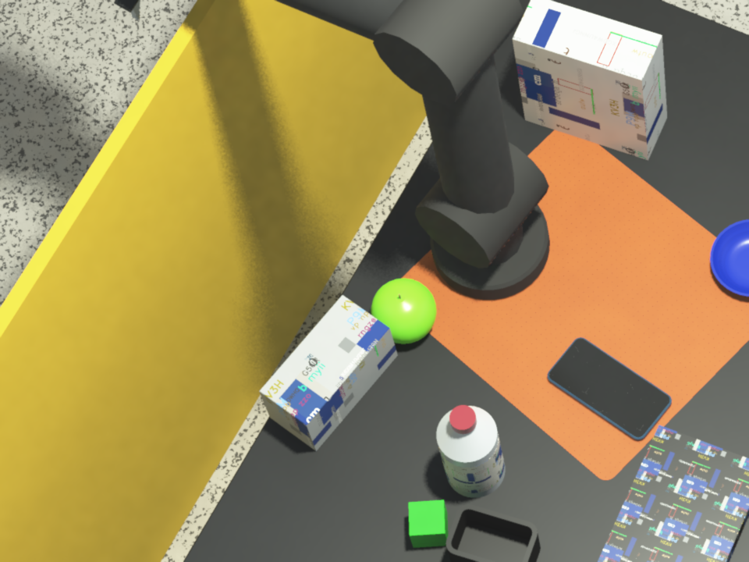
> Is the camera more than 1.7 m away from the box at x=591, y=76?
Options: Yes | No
Yes
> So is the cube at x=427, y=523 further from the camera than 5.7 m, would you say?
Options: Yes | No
No
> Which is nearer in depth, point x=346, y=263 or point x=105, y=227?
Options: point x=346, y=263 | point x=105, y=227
point x=105, y=227
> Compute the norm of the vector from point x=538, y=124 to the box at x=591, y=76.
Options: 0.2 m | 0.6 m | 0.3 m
0.2 m
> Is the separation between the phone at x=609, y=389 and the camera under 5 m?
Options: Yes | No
Yes
